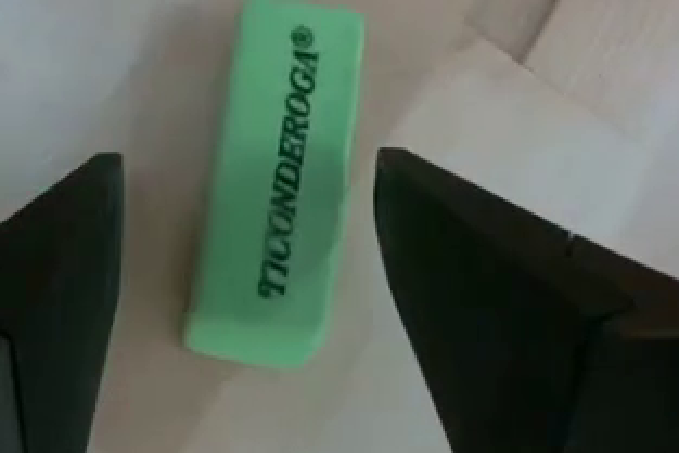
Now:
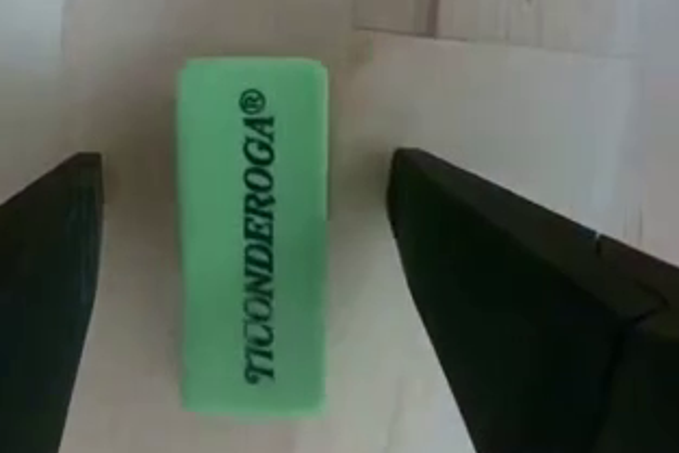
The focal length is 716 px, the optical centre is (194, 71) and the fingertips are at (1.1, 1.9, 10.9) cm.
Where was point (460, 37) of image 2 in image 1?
[538, 75]
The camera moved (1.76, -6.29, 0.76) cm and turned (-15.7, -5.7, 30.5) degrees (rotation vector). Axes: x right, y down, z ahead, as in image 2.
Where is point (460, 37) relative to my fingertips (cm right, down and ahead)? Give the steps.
Match in image 1: (538, 75)
Lens distortion: small
Without the rotation = (538, 75) rotated by (15.7, 5.7, -30.5) degrees = (550, -345)
Disparity in y = -345 - 37 = -382 px
Pixels from centre = -345 - 71 = -416 px
Depth = (focal length * move down - pixels from centre * move ahead) / disparity = (716 * (-6.29) - (-416) * 0.76) / (-382) = (-4503.64 - (-316.16)) / (-382) = -4187.48 / (-382) = 11.0 cm
Right of the camera = (x - centre x) * depth / focal length = (460 - 194) * 11.0 / 716 = 4.1 cm
Down from the camera = (y - centre y) * depth / focal length = (37 - 71) * 11.0 / 716 = -0.5 cm
Offset = (right, down, depth) - fingertips = (4.1, -0.5, 11.0) - (1.1, 1.9, 10.9) = (3.0, -2.4, 0.1) cm
Between the fingers? no
